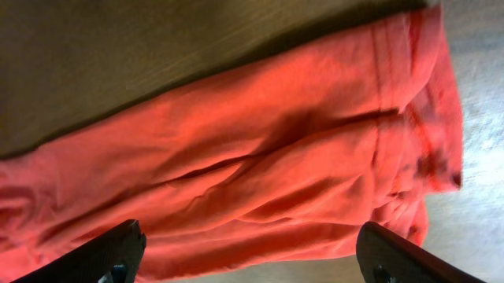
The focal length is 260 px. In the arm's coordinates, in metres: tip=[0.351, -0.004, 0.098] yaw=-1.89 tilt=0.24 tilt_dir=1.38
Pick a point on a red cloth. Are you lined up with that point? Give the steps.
Red cloth: at (302, 146)
Going straight down, the gripper lands at: (282, 132)
Offset right in the image ~ 0.015 m
Offset up in the image ~ 0.000 m
Image right, in the arm's axes = (cos(yaw), sin(yaw)) = (cos(-1.89), sin(-1.89)) = (-0.314, -0.949)
Image up, in the arm's axes = (-sin(yaw), cos(yaw)) = (0.949, -0.314)
Move = offset right * image right + offset up * image up = 0.015 * (-0.314, -0.949) + 0.000 * (0.949, -0.314) = (-0.005, -0.014) m
New position = tip + move = (0.351, -0.004) + (-0.005, -0.014) = (0.346, -0.018) m
Distance to move = sqrt((-0.005)**2 + (-0.014)**2) = 0.015 m
Lined up (within 0.02 m)? 0.015 < 0.02, so yes
